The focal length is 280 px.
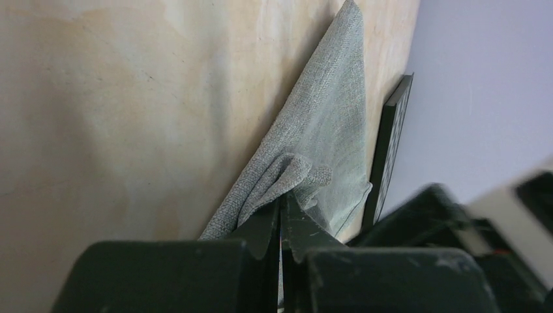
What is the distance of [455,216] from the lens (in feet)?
0.494

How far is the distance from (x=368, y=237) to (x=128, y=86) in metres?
0.150

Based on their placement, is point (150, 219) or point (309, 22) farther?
point (309, 22)

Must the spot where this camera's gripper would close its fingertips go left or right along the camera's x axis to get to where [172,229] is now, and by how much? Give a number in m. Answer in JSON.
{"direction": "left", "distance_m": 0.037}

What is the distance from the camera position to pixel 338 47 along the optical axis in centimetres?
15.9

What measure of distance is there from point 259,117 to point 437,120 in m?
0.735

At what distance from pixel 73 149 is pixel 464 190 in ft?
2.876

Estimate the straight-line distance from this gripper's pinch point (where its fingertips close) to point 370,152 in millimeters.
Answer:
340

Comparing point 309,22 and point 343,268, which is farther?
point 309,22

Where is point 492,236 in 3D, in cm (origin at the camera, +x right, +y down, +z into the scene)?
(11.4, 4.3, 15.0)

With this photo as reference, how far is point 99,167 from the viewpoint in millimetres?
69

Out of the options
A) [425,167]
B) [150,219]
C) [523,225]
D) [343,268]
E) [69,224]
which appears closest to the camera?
[343,268]

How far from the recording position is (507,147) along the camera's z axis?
0.672m

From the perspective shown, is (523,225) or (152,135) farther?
(523,225)

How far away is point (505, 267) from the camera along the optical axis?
0.139 meters

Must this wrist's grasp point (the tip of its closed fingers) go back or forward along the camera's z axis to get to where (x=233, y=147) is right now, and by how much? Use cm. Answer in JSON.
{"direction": "back", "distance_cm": 3.3}

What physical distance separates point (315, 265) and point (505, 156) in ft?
2.770

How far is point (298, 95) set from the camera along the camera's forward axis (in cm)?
14.6

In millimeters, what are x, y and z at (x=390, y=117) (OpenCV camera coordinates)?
(182, -64, 466)

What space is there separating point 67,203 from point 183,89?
43mm

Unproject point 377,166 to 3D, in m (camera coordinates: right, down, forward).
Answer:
(0.174, 0.018, 0.510)

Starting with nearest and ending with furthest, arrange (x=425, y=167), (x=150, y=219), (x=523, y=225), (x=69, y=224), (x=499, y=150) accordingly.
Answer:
(x=69, y=224) < (x=150, y=219) < (x=523, y=225) < (x=499, y=150) < (x=425, y=167)

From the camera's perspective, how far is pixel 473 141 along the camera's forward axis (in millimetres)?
704

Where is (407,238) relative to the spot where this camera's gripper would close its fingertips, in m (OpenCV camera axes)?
(0.071, 0.027, 0.008)

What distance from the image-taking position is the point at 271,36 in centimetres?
12.3

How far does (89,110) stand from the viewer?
0.063 metres

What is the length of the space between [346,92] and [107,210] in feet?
0.567
